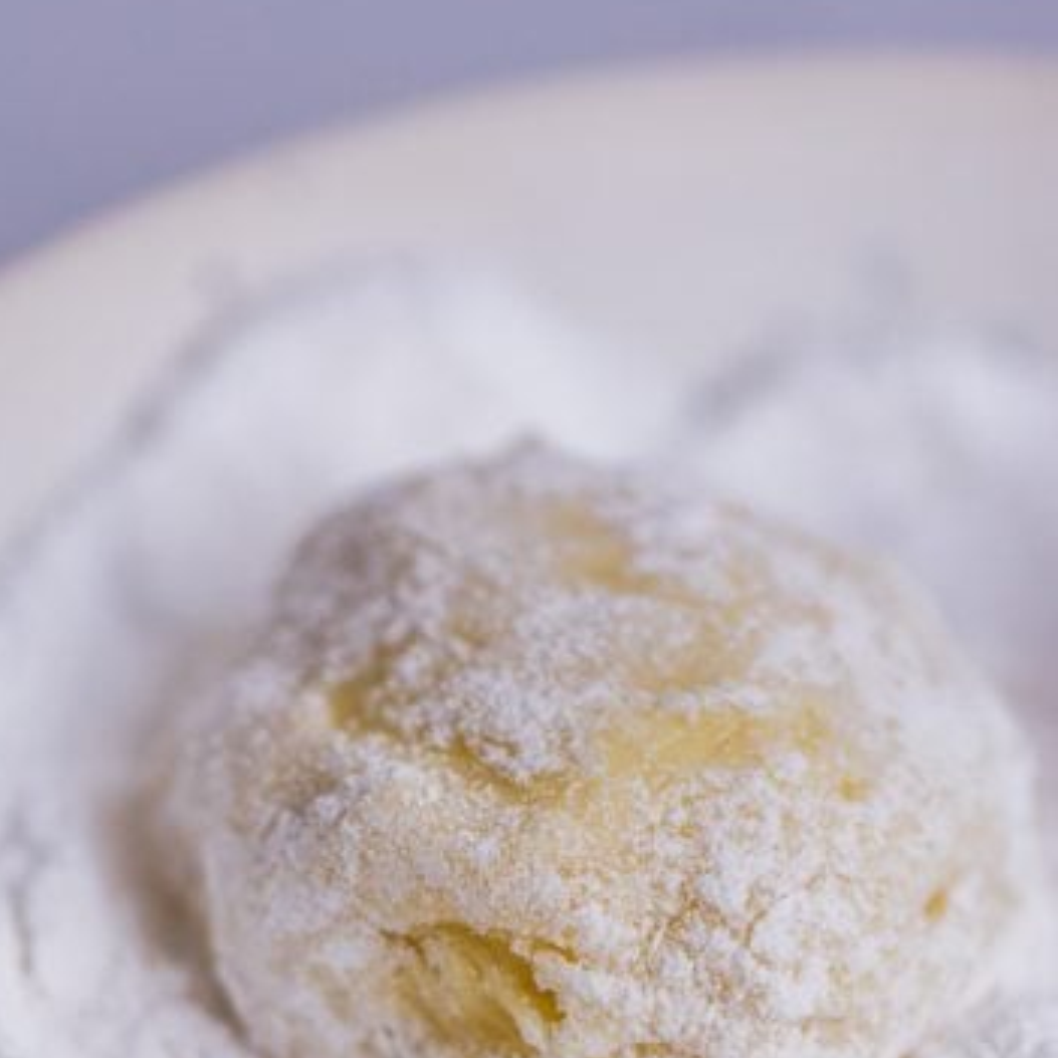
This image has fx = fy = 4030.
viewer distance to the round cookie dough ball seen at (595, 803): 18.0 cm
